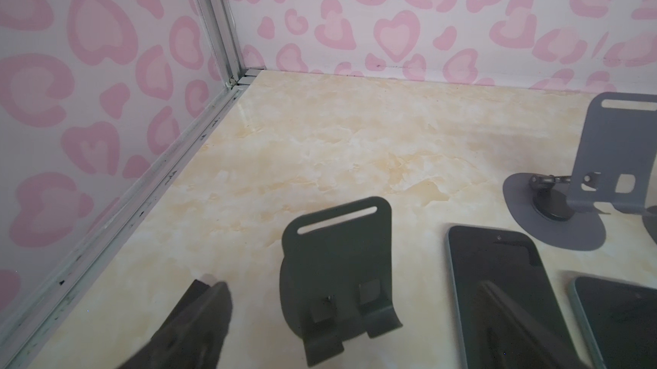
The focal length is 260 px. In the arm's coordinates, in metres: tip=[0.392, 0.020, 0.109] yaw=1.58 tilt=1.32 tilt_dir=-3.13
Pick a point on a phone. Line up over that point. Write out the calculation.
Phone: pixel (643, 338)
Where the gripper would land: (347, 368)
Gap right in the image ~ 0.195 m
Gap up in the image ~ 0.011 m
Image right, in the arm's axes = (cos(yaw), sin(yaw)) = (cos(1.58), sin(1.58)) = (-0.009, 1.000)
Image up, in the arm's axes = (-sin(yaw), cos(yaw)) = (-1.000, -0.009)
Move = gap right * image right + gap up * image up = 0.195 * (-0.009, 1.000) + 0.011 * (-1.000, -0.009) = (-0.013, 0.195) m
Goal = tip + move = (0.392, 0.020) + (-0.013, 0.195) = (0.379, 0.215) m
Length of the move = sqrt((-0.013)**2 + 0.195**2) = 0.195 m
Lined up to begin with (within 0.02 m)? 0.195 >= 0.02, so no
